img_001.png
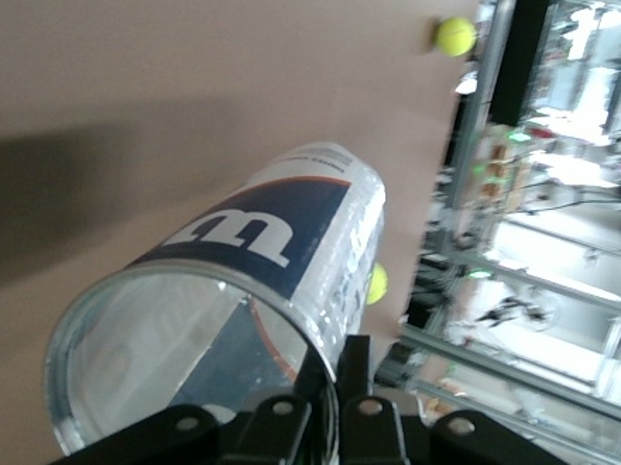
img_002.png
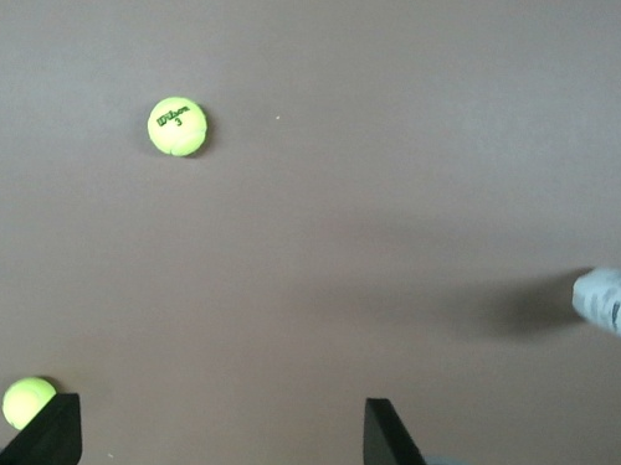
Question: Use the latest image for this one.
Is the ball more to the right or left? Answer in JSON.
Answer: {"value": "left"}

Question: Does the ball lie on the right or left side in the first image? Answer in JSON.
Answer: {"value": "right"}

